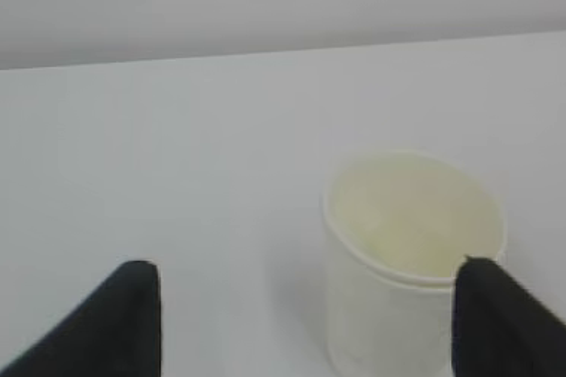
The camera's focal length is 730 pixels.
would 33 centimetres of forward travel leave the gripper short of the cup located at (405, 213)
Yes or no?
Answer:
no
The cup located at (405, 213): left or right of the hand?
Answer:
right
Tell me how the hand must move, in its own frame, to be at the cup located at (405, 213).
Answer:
right: 4.3 centimetres / down: 7.2 centimetres / forward: 17.0 centimetres
